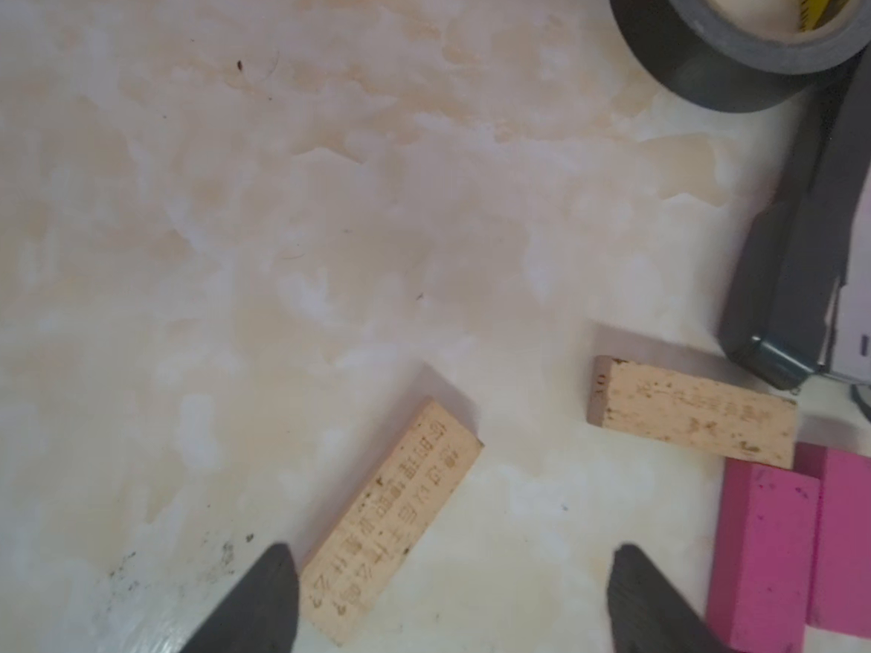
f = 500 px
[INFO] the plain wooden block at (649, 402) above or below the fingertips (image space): above
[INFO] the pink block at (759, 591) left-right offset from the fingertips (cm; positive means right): +11
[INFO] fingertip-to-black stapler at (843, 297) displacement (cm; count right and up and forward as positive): +15, +0, +10
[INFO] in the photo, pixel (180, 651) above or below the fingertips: below
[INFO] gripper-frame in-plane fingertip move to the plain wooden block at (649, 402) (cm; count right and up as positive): +7, -3
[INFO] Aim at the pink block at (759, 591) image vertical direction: down
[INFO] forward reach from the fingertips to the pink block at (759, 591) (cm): 5
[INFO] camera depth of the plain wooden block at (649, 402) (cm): 18
